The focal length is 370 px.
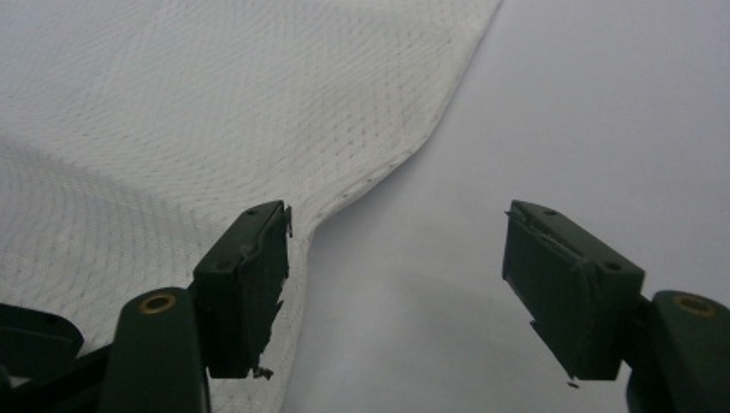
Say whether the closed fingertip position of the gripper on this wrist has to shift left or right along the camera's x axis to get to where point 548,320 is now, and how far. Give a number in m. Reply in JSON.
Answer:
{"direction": "right", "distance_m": 0.031}

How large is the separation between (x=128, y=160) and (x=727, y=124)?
28.3 centimetres

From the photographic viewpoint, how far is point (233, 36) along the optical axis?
0.709ft

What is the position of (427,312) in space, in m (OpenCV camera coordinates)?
(0.025, 0.040, 0.142)

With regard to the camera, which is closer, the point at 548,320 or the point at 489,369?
the point at 548,320

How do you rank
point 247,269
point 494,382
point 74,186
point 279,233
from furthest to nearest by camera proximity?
point 74,186
point 494,382
point 279,233
point 247,269

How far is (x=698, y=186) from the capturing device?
0.521 ft

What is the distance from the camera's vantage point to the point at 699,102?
0.584 feet

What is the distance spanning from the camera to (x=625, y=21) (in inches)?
8.03

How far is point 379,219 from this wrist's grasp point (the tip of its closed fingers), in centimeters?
4.8

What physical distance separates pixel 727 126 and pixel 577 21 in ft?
0.293

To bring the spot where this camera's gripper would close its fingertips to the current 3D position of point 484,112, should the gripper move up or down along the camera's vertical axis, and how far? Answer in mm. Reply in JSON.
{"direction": "up", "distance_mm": 55}

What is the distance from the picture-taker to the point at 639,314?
6.8cm

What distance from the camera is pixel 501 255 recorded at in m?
0.150

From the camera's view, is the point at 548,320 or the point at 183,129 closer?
the point at 548,320

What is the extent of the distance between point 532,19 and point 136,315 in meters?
0.234

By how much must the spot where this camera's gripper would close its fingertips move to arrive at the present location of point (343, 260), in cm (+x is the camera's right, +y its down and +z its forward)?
(-1.7, 1.3, 4.0)

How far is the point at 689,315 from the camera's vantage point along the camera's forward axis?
61mm

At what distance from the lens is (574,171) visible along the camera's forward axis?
0.165 meters

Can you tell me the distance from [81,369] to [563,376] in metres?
0.139

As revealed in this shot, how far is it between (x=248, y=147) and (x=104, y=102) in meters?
0.091

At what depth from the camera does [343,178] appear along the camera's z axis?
16.6 cm

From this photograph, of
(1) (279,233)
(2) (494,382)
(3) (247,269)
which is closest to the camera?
(3) (247,269)

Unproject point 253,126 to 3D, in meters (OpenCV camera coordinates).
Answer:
(-0.054, -0.040, 0.186)

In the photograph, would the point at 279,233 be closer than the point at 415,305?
Yes

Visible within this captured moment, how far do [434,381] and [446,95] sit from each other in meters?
0.131

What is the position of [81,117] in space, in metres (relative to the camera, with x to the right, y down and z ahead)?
(-0.149, -0.047, 0.196)
